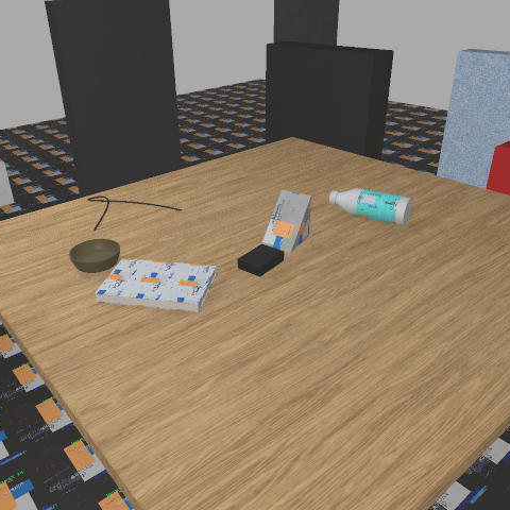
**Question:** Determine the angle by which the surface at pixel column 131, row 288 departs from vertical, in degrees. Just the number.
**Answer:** 90

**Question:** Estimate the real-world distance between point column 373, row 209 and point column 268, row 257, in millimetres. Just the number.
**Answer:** 276

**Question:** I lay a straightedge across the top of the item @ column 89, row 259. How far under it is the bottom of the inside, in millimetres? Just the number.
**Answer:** 20

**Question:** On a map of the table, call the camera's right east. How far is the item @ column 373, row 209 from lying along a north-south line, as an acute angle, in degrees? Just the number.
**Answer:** 59

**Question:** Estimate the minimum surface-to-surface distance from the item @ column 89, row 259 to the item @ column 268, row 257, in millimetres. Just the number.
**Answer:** 217

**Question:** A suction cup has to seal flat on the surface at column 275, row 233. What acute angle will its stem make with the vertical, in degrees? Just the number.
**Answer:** 47

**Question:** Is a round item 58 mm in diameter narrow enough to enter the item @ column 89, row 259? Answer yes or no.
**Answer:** yes

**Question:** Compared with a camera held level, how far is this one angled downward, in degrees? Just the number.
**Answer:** 29

